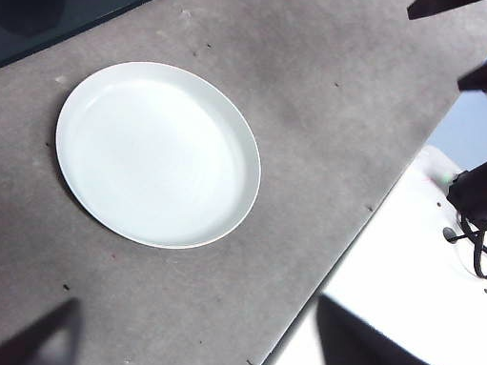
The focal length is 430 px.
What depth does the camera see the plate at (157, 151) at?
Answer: 397 millimeters
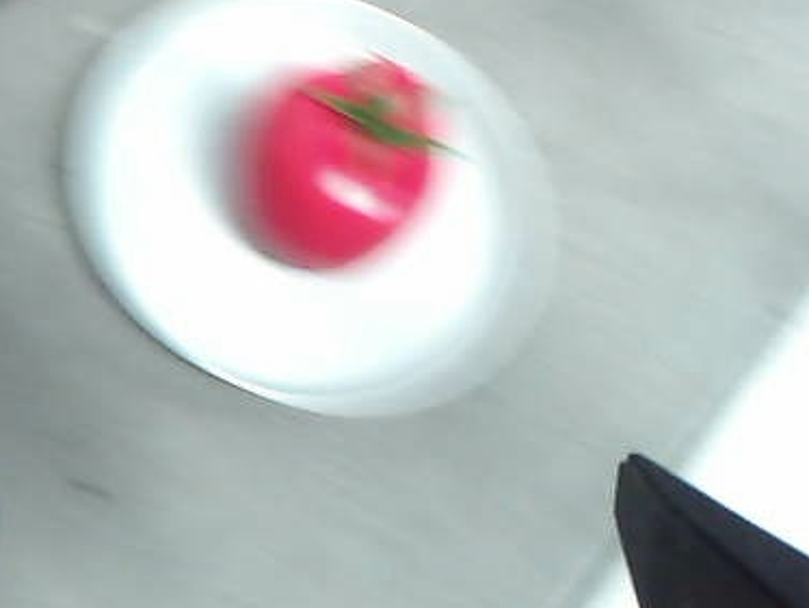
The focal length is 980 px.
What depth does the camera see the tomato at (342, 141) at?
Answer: 346 millimeters
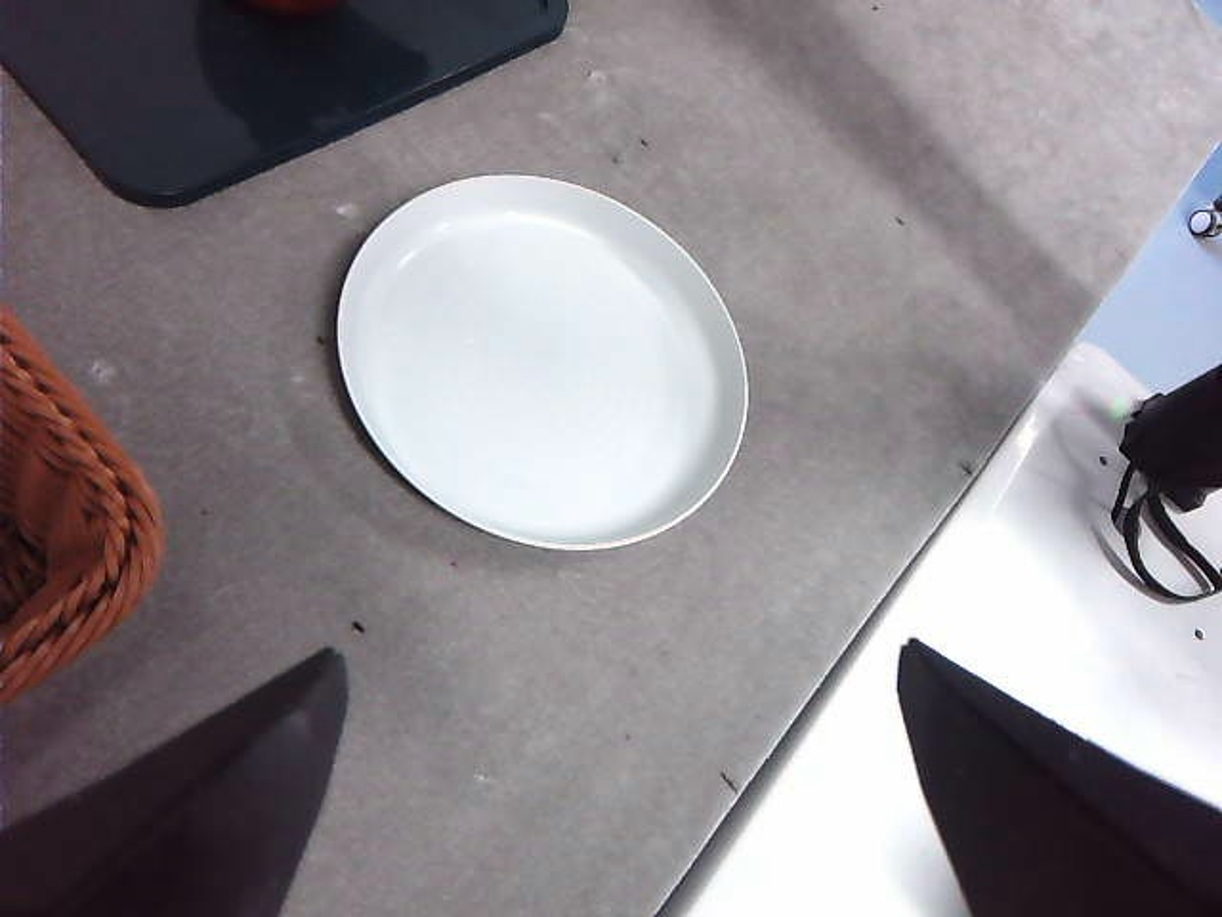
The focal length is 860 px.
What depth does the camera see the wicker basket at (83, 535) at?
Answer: 259 millimeters
